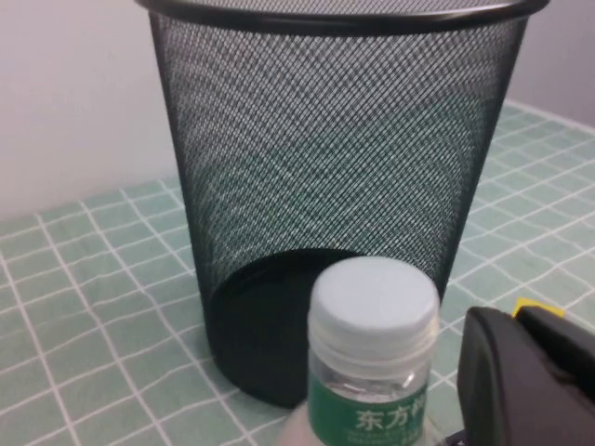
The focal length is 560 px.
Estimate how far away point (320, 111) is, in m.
0.266
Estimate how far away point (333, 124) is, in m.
0.271
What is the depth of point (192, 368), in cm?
41.3
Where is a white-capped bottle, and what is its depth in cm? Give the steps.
Pixel: (373, 362)
Edges: (309, 349), (432, 355)
Size in the image = sqrt((432 - 309)^2 + (355 - 349)^2) = 123 px
Actual size: about 3.7 cm
Depth = focal length * actual size / size in the image = 560 * 3.7 / 123 = 16.8 cm
